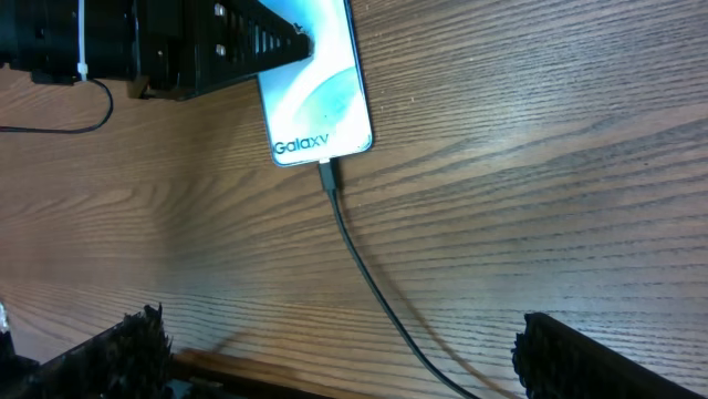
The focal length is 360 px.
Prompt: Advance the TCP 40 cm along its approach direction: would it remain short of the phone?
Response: Nope

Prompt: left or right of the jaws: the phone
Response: left

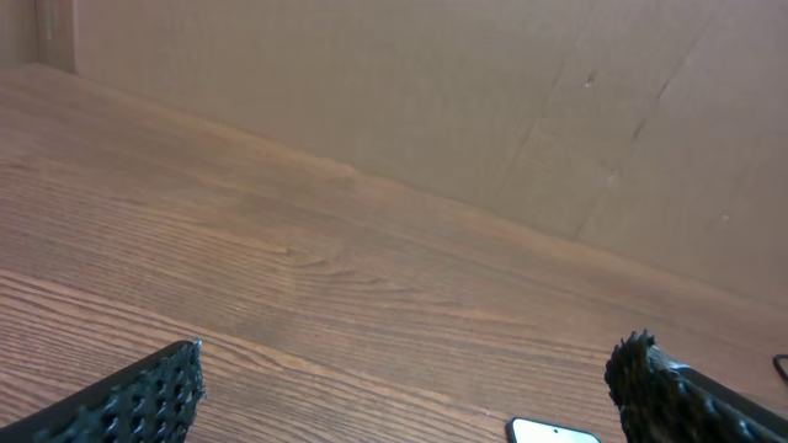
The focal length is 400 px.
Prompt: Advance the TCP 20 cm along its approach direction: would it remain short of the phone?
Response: Nope

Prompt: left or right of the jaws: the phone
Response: right

